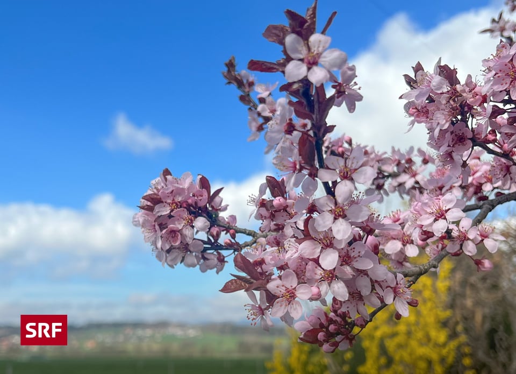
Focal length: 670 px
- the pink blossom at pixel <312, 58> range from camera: 9.5 inches
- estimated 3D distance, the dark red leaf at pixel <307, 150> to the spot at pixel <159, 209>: 3.8 inches
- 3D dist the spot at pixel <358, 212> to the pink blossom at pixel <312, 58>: 2.3 inches
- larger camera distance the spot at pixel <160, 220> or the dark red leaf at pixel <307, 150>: the spot at pixel <160, 220>
